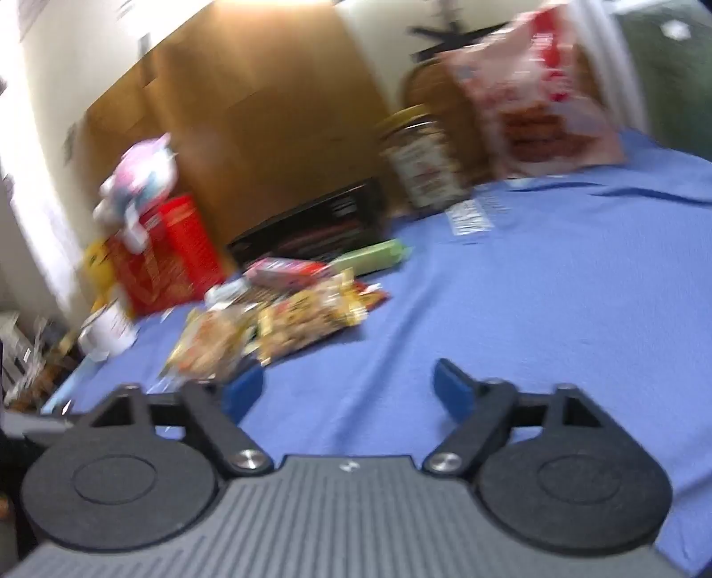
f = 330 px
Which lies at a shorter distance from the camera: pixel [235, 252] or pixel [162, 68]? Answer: pixel [235, 252]
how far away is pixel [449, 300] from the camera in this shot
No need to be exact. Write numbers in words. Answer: twenty-two centimetres
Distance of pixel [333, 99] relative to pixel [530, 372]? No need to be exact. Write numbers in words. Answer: fifty-two centimetres
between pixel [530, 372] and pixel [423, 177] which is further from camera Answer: pixel [423, 177]
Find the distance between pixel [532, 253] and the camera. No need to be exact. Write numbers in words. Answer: twenty-two centimetres
